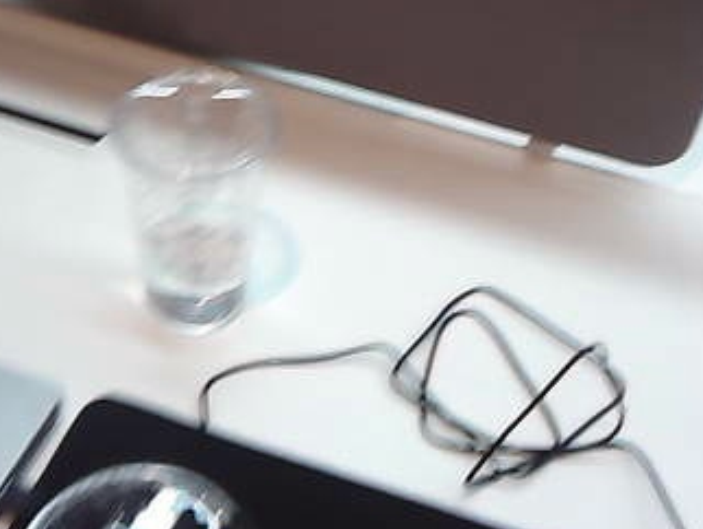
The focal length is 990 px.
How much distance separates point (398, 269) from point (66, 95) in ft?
1.016

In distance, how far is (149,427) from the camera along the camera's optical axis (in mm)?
567

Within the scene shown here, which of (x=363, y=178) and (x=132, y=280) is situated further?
(x=363, y=178)

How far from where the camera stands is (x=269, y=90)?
81.3cm

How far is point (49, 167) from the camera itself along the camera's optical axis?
0.717m

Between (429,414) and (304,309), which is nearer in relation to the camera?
(429,414)

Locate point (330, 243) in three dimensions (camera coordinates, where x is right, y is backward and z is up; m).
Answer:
(-0.014, -0.692, 0.014)

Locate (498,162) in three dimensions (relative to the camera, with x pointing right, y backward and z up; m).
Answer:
(0.115, -0.776, 0.079)

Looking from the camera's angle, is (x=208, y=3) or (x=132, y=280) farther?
(x=208, y=3)

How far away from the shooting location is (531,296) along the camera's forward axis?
0.680 meters

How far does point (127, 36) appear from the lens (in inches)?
32.95

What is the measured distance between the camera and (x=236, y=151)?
1.747 feet

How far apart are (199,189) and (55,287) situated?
0.168 m

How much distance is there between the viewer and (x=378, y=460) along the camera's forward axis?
1.887 feet

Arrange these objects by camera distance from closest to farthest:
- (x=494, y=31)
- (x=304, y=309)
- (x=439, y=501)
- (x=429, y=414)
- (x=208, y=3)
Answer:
(x=439, y=501), (x=429, y=414), (x=304, y=309), (x=494, y=31), (x=208, y=3)

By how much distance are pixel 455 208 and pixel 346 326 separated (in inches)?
5.75

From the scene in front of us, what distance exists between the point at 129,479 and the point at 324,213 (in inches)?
12.79

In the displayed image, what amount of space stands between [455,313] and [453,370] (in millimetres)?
48

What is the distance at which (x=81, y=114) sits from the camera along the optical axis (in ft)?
2.500

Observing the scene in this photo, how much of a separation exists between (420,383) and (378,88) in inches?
10.49

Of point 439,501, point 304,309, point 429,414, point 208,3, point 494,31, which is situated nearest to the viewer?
point 439,501

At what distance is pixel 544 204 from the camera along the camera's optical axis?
0.748 metres

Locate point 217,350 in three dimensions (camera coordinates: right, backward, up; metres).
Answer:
(-0.083, -0.616, -0.053)
